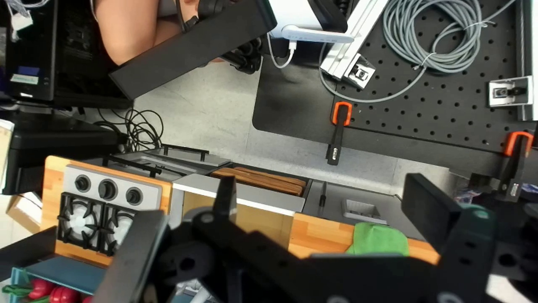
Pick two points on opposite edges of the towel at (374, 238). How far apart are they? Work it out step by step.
Real size ≈ 11.9 cm
Edges: (352, 238), (407, 239)
Size in the image = √((407 − 352)² + (239 − 238)²) = 55 px
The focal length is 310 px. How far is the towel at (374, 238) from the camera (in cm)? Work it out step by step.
Depth = focal length × real size ÷ size in the image = 310 × 11.9 ÷ 55 = 67.1 cm
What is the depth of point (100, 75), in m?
1.272
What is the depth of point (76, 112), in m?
1.569
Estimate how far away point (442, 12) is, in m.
0.491
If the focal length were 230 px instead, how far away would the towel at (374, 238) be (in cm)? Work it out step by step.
Depth = focal length × real size ÷ size in the image = 230 × 11.9 ÷ 55 = 49.8 cm
